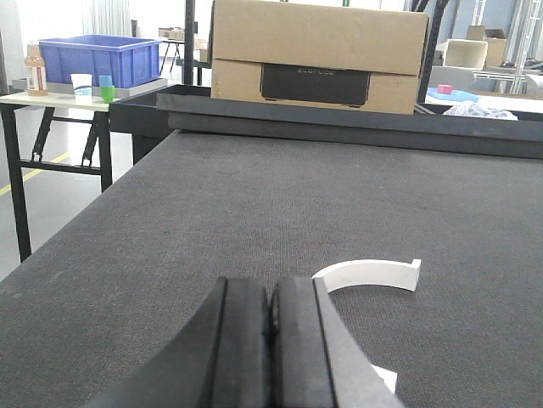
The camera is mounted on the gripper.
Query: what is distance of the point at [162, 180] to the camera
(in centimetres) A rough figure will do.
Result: Around 66 centimetres.
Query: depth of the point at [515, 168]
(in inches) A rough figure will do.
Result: Close to 33 inches.
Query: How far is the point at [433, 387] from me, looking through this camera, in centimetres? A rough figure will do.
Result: Looks like 30 centimetres.
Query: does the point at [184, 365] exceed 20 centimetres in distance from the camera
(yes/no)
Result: no
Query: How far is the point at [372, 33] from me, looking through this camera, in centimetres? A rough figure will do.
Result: Depth: 90 centimetres.
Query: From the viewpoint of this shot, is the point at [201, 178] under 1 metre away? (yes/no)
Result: yes
